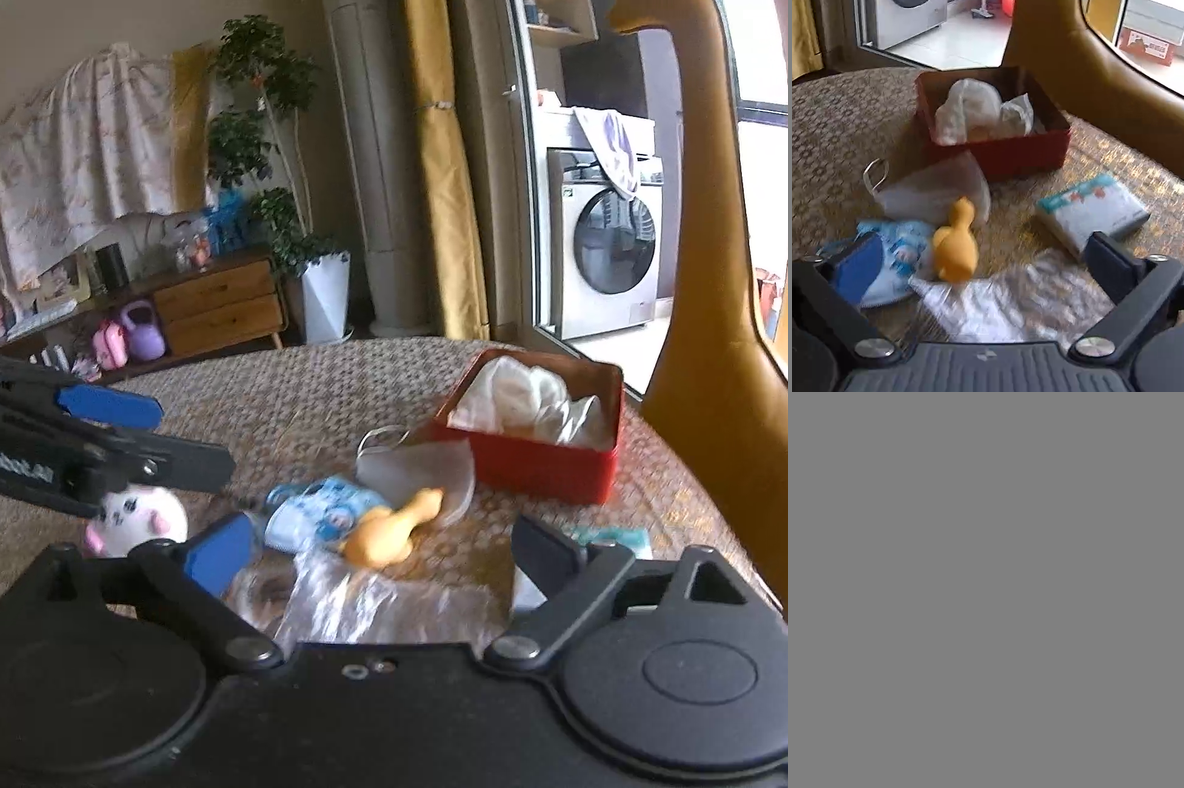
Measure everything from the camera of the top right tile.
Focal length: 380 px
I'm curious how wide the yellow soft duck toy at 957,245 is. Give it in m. 0.044 m
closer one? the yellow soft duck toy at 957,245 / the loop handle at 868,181 The yellow soft duck toy
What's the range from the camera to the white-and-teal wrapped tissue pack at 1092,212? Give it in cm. 41.4 cm
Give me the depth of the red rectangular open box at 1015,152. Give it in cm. 46.1 cm
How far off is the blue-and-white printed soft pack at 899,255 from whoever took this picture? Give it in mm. 363 mm
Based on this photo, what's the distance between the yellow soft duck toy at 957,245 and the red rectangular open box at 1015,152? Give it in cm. 15.1 cm
